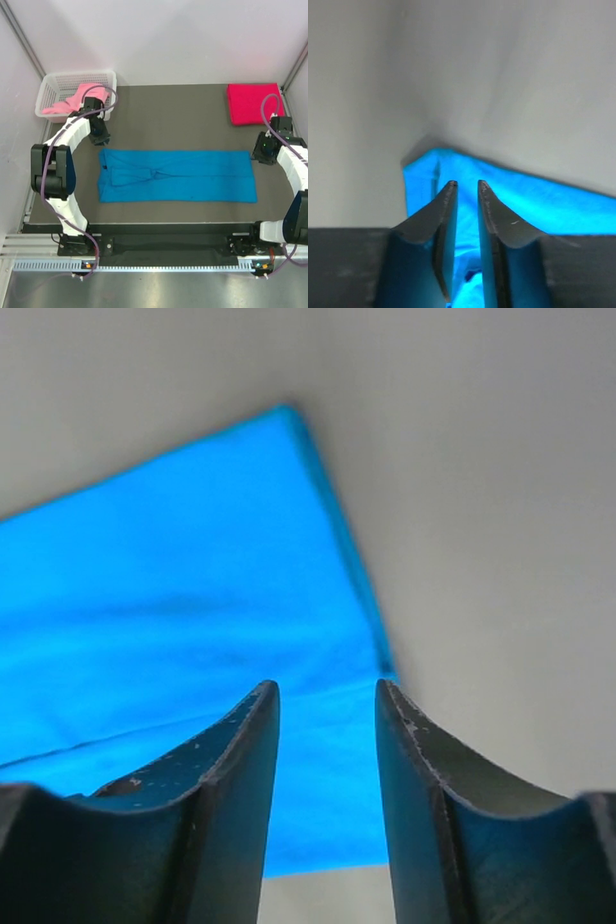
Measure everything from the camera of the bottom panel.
The blue shirt @ (119, 590) lies at roughly 9.3 in from the camera.
From where the picture was taken, point (295, 778) is about 10.2 in away.
The range from the camera to point (570, 402) is 7.1 in.
The camera is separated from point (244, 365) by 7.7 in.
Relative to the camera, point (367, 350) sits at a depth of 7.4 in.
The Euclidean distance from the blue shirt @ (119, 590) to point (295, 778) measures 5.0 in.
The photo places point (208, 736) at a depth of 3.9 in.
